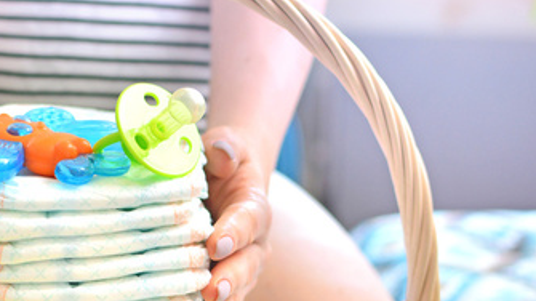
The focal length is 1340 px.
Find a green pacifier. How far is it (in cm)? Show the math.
Pixel: (159, 128)
Opposite edges: (116, 106), (202, 149)
Span in the image = sqrt((202 - 116)^2 + (149 - 106)^2) = 96 px
Actual span ≈ 4.3 cm
Depth = focal length * actual span / span in the image = 1340 * 4.3 / 96 = 60.0 cm
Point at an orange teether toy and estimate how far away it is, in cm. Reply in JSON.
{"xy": [36, 141], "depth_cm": 61.3}
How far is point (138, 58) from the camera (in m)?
0.860
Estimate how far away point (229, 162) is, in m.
0.664
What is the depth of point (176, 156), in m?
0.602
